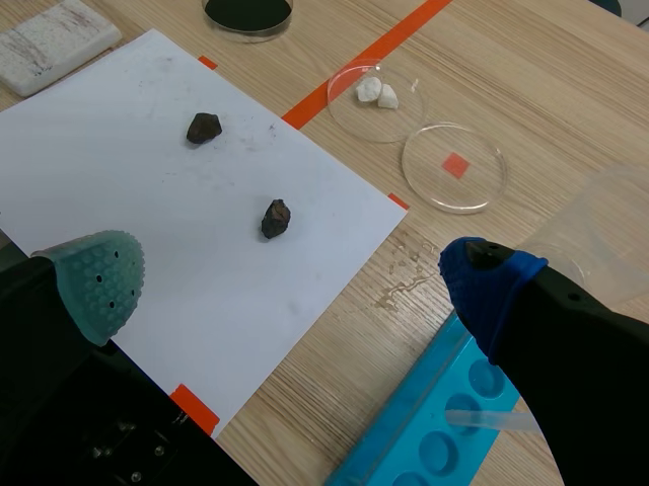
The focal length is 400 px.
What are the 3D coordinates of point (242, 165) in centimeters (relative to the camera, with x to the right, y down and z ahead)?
(-7.1, -6.1, 31.9)

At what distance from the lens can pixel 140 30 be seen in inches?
14.43

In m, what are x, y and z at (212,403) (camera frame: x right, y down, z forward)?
(-0.074, 0.102, 0.247)

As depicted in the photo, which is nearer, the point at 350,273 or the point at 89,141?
the point at 350,273

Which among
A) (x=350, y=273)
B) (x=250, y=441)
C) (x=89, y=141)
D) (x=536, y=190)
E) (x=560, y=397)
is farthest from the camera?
(x=536, y=190)

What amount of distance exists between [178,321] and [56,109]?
21.1 centimetres

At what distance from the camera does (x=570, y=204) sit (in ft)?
0.82

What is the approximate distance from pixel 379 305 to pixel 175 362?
0.466 ft

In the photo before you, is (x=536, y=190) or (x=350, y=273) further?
(x=536, y=190)

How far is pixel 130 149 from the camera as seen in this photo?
0.31m

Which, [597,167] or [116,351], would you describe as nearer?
[116,351]

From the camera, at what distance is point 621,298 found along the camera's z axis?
24.2 cm

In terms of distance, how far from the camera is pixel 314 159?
0.33 meters

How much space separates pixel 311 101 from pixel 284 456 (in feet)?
0.92

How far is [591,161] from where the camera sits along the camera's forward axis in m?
0.36

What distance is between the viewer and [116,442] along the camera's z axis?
234 mm

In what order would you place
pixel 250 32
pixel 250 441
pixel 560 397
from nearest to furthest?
pixel 560 397 → pixel 250 441 → pixel 250 32

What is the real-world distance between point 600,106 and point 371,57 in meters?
0.23

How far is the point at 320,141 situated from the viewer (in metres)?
0.34

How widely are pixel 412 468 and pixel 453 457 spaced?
27 millimetres

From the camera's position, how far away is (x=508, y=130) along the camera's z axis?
0.36 m

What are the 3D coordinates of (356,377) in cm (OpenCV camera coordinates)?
(1.7, 9.0, 26.2)

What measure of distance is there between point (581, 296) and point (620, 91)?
0.44 metres
